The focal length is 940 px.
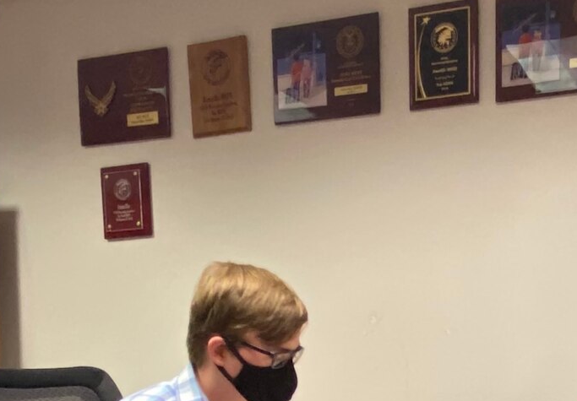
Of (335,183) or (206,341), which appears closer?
(206,341)

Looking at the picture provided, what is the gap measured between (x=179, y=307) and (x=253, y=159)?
22.9 inches

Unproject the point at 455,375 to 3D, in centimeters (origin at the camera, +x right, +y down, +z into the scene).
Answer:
(52, 54, 286)

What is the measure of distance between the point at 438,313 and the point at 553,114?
27.3 inches

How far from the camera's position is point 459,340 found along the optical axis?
9.40 feet

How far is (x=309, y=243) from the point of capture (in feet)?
10.2

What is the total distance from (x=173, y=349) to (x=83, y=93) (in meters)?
0.99

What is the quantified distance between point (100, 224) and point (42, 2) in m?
0.86

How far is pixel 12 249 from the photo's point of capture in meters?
3.54

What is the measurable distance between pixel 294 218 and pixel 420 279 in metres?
0.48

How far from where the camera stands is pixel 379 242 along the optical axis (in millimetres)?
3009

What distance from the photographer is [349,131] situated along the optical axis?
3.08 m

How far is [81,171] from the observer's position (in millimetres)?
3474

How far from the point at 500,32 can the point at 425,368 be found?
3.46 ft

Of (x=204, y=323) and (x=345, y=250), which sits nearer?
(x=204, y=323)

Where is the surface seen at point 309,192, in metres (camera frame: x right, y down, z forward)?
(0.07, -0.03, 3.12)

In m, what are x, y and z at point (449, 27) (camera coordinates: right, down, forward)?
(0.50, -0.53, 2.95)

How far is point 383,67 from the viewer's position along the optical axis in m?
3.04

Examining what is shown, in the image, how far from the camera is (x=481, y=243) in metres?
2.87

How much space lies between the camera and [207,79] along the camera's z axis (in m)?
3.28

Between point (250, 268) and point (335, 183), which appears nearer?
point (250, 268)
